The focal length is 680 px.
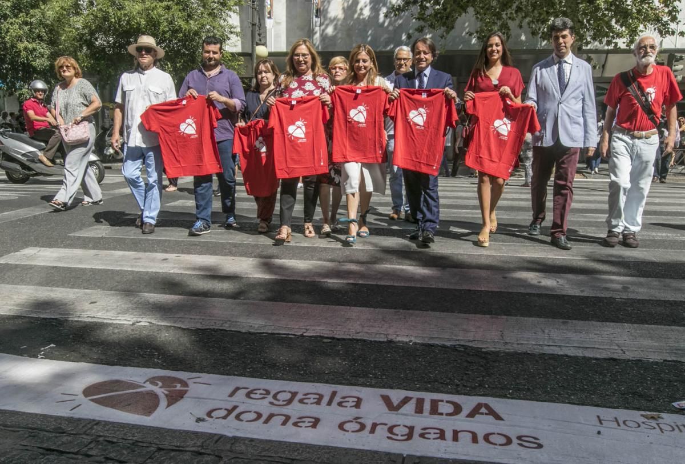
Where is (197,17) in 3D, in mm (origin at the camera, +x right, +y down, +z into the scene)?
(-4563, -6760, 21562)

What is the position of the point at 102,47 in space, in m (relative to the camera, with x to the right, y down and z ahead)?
(-7.54, -5.80, 21.47)

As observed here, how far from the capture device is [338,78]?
6.67m

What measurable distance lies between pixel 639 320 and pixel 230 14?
23.9 m

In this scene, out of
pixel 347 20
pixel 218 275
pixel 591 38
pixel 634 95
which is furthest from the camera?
pixel 347 20

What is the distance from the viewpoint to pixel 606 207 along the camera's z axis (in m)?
9.31

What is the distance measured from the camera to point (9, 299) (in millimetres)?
4410

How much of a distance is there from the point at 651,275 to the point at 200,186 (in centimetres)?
420

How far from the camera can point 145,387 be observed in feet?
9.80

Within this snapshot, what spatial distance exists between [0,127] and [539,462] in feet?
49.8

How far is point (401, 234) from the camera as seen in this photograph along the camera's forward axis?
6840 millimetres

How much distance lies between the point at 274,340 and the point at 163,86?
13.7ft

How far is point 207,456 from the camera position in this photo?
2.40 meters

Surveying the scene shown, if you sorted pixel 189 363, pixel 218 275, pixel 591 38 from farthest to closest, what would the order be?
1. pixel 591 38
2. pixel 218 275
3. pixel 189 363

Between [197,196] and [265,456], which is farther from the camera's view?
[197,196]

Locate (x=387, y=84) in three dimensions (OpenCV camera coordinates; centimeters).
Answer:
(43, -141, 654)

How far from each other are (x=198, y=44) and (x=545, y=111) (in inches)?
679

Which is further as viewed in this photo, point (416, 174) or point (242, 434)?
point (416, 174)

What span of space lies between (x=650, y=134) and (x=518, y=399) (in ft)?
14.0

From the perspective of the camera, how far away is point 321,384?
304cm

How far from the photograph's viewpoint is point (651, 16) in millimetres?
19562

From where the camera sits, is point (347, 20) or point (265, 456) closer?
point (265, 456)

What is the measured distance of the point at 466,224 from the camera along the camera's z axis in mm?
7617
